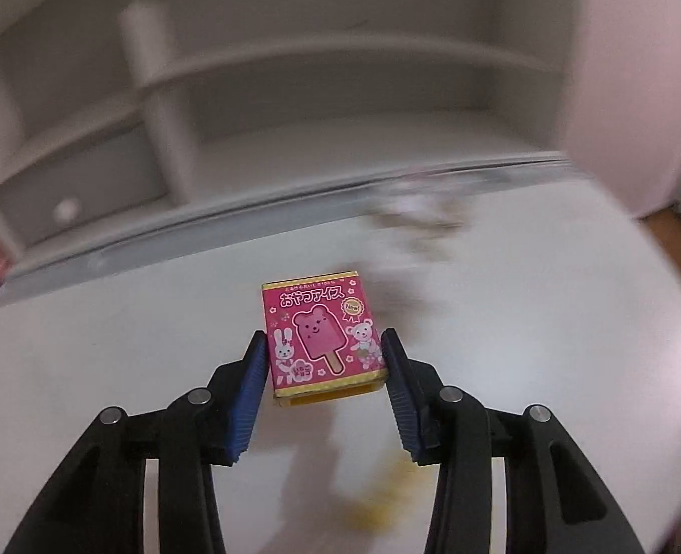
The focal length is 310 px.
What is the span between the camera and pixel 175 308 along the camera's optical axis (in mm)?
188

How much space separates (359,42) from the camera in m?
0.222

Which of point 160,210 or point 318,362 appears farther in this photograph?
point 160,210

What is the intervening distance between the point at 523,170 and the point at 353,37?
0.801 ft

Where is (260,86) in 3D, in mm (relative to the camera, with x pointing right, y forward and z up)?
(-95, 318, 233)

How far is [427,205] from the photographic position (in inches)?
10.01

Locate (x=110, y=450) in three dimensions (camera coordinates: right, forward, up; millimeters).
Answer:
(-55, 51, -44)

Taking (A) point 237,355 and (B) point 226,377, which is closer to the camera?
(B) point 226,377

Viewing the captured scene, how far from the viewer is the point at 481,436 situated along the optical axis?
0.209 feet

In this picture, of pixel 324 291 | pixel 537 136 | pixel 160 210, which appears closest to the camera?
pixel 324 291

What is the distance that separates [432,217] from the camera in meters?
0.245

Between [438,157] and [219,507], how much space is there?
1.169ft

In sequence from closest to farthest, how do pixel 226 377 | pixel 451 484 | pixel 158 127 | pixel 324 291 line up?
pixel 451 484, pixel 226 377, pixel 324 291, pixel 158 127

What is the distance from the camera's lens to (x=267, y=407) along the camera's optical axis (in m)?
0.149

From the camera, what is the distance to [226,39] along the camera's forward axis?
0.258 metres

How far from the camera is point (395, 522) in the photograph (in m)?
0.110

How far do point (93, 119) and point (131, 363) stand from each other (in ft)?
0.780

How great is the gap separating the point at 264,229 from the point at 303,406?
5.63 inches

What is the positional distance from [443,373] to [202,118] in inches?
14.86

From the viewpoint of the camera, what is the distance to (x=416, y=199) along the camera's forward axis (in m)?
0.257

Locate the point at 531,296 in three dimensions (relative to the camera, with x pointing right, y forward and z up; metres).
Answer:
(0.138, 0.192, -0.015)

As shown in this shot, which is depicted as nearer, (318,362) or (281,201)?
(318,362)

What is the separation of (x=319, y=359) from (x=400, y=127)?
34.7 cm
